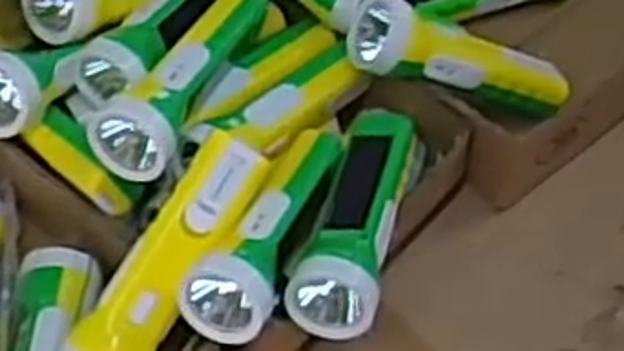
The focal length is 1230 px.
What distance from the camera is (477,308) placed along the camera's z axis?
0.88 meters

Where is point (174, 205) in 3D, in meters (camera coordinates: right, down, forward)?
(-0.084, 0.018, 0.750)

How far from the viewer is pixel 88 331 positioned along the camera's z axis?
74.8 centimetres

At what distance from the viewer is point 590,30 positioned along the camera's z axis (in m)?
0.99

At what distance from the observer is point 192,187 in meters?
0.75

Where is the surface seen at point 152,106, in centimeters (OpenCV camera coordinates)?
(-9.9, -4.2, 75.8)

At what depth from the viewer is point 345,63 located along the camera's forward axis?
0.87 meters

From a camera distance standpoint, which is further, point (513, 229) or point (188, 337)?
point (513, 229)

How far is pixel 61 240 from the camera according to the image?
2.755 ft

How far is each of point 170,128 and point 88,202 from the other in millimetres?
85

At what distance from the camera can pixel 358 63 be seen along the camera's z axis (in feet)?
2.82

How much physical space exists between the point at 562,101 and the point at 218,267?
1.071 feet

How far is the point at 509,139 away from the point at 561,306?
0.13 metres

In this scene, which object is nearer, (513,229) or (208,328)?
(208,328)

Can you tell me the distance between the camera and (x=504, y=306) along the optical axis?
88.6cm

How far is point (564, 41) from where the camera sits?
1.00 m

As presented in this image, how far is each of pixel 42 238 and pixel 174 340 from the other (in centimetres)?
17.0

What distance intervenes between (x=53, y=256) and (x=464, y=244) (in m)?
0.30

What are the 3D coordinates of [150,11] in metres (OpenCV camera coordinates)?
(-0.113, -0.114, 0.857)

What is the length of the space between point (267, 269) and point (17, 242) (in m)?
0.21
